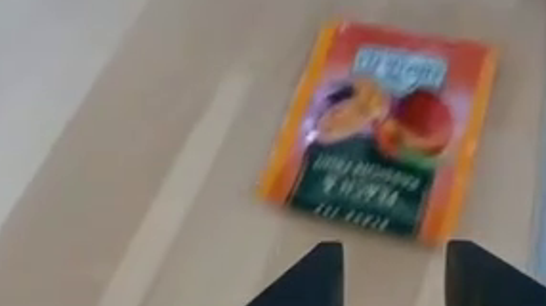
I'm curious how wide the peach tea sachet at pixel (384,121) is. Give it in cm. around 6.6cm
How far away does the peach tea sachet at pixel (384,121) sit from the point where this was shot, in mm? around 208mm
